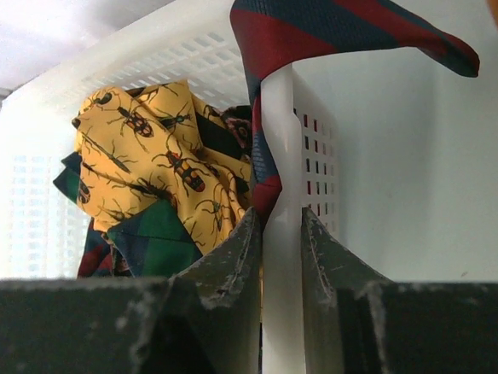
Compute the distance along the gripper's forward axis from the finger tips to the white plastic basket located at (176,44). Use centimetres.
9.3
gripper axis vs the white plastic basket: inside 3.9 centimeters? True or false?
False.
